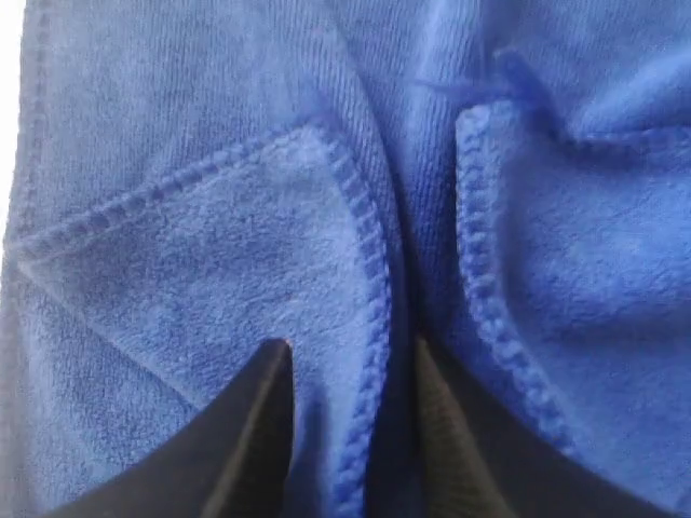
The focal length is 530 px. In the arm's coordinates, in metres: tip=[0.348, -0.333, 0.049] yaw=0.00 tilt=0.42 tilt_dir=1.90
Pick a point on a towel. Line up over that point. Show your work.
Towel: at (217, 248)
Going straight down, the gripper lands at: (351, 376)
Offset right in the image ≈ -0.029 m
Offset up in the image ≈ 0.029 m
Image right, in the arm's axes = (cos(yaw), sin(yaw)) = (cos(0.00), sin(0.00)) = (1.000, 0.000)
Image up, in the arm's axes = (-sin(yaw), cos(yaw)) = (0.000, 1.000)
Move = offset right × image right + offset up × image up = -0.029 × (1.000, 0.000) + 0.029 × (0.000, 1.000) = (-0.029, 0.029) m
Goal = tip + move = (0.348, -0.333) + (-0.029, 0.029) = (0.319, -0.304) m
Distance to move = √((-0.029)² + 0.029²) = 0.041 m
Lined up before the move (within 0.02 m)? 0.041 ≥ 0.02, so no
